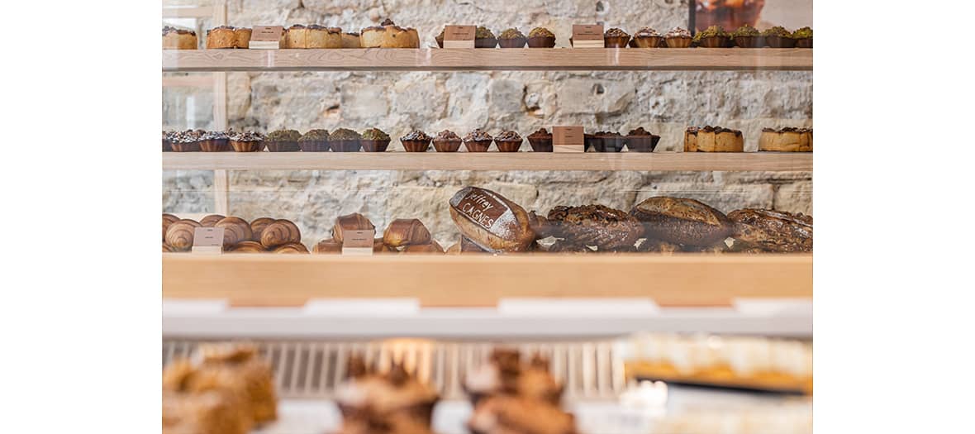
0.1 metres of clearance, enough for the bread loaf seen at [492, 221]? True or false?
false
